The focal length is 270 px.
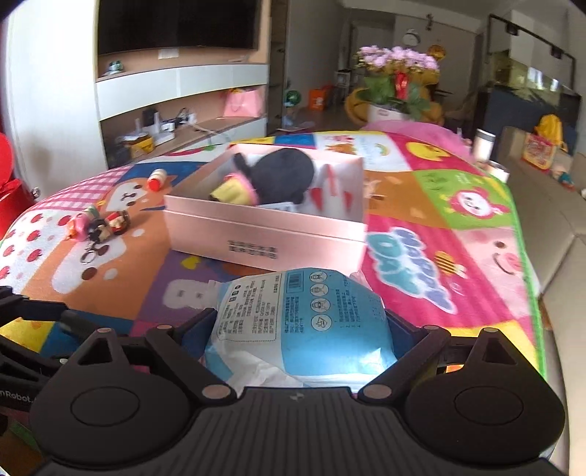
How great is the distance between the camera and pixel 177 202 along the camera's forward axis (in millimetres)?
244

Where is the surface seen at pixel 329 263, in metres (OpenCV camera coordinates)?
(0.029, 0.015, 0.246)

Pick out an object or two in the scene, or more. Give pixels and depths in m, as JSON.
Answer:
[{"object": "pink box", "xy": [264, 238], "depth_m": 0.244}]

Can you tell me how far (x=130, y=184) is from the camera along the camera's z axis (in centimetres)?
42.7

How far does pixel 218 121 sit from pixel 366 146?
1.806m

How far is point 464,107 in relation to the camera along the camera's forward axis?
2.917 m

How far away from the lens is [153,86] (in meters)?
1.152

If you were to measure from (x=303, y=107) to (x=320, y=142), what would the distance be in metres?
3.780

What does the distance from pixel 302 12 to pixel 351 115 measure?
2.437 m

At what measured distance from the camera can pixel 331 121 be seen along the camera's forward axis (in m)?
3.228

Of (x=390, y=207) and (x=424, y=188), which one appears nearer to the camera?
(x=390, y=207)

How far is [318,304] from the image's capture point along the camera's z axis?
4.32 inches

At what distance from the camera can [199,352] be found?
0.327 feet

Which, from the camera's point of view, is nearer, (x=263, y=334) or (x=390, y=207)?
(x=263, y=334)

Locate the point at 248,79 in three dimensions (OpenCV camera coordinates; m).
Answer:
(-0.402, -1.374, 1.916)

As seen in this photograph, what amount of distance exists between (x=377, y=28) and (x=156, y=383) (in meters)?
6.328

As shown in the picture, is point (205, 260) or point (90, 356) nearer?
point (90, 356)

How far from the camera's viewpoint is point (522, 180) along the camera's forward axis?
1.196 meters
